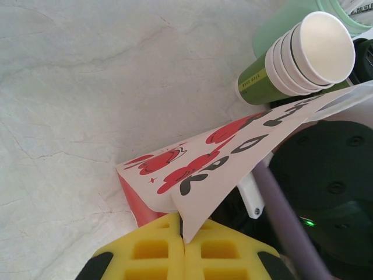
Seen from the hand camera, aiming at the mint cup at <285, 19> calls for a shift up.
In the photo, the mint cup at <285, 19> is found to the right of the gripper.
